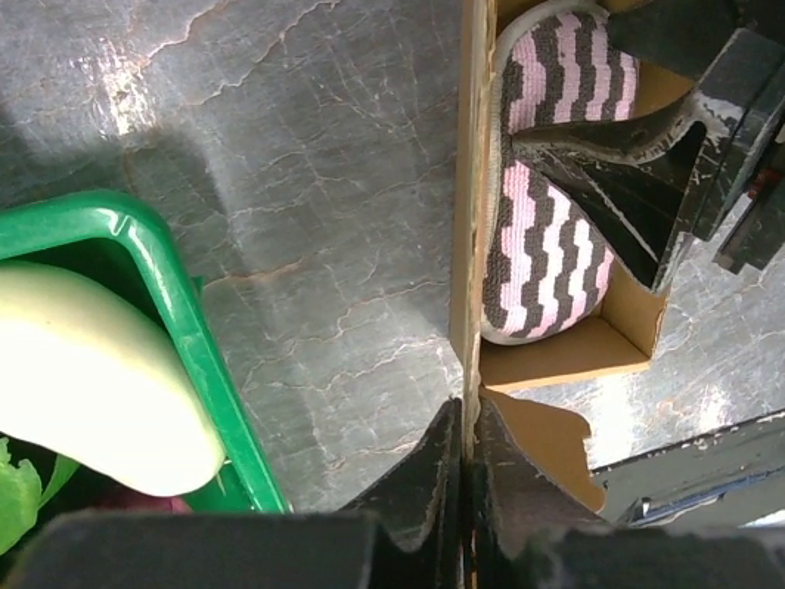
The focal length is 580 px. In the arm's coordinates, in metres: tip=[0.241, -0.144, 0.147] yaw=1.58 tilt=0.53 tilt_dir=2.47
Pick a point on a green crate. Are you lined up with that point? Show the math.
Green crate: at (55, 236)
Where the gripper would land: (364, 249)
Gap right in the picture ≈ -0.099 m
Gap up in the picture ≈ 0.035 m
Picture right, in the arm's axes = (cos(yaw), sin(yaw)) = (cos(1.58), sin(1.58)) = (-0.009, 1.000)
Picture up, in the arm's axes = (-sin(yaw), cos(yaw)) = (-1.000, -0.009)
Move = gap right * picture right + gap up * picture up = -0.099 * (-0.009, 1.000) + 0.035 * (-1.000, -0.009) = (-0.034, -0.099) m
New position = tip + move = (0.241, -0.144) + (-0.034, -0.099) = (0.207, -0.243) m
Length of the move = sqrt((-0.034)^2 + (-0.099)^2) = 0.105 m
Lined up (within 0.02 m)? 0.105 >= 0.02, so no
